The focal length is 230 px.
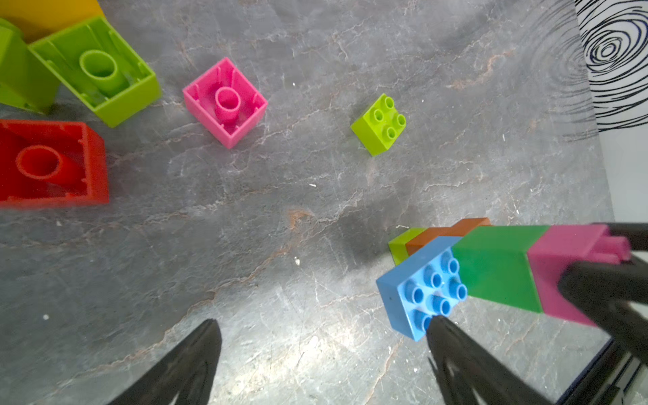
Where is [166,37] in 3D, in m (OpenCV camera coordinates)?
(-0.093, -0.093, 0.136)

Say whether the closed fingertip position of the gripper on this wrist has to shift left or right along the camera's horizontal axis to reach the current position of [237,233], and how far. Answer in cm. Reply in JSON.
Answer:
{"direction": "left", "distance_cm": 5.4}

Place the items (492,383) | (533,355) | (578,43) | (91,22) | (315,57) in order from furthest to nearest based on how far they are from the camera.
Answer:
(578,43) > (533,355) > (315,57) > (91,22) > (492,383)

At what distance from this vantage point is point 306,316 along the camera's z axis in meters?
0.16

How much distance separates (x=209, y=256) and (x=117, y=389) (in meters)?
0.07

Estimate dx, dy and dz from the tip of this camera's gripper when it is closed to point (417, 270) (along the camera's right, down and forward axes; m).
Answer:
(0.055, -0.014, 0.036)

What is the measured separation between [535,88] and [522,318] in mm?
311

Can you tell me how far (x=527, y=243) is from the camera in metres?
0.11

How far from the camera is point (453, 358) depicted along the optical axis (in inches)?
3.01

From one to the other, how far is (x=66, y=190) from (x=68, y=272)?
0.122ft

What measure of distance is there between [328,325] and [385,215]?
0.308 feet

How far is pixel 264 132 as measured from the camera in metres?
0.16

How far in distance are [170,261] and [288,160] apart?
0.09 metres

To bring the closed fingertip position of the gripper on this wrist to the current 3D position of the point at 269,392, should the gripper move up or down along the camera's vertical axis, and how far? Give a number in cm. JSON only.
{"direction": "down", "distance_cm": 6.1}

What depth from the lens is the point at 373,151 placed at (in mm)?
191

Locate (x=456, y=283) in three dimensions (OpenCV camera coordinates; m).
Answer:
(0.082, 0.045, 0.138)

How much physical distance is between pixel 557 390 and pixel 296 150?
43.0 centimetres

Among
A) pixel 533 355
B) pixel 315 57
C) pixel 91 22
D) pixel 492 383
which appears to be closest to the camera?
pixel 492 383

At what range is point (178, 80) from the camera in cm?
13.6

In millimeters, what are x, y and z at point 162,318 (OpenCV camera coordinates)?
(-87, 58, 123)

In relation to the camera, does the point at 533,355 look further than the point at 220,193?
Yes

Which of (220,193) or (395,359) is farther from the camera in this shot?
(395,359)

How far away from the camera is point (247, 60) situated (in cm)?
15.6

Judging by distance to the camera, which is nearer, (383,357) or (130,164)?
(130,164)

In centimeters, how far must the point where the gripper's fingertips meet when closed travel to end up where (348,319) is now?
8.5

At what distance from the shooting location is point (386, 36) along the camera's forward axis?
21.6 cm

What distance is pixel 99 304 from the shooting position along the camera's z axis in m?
0.11
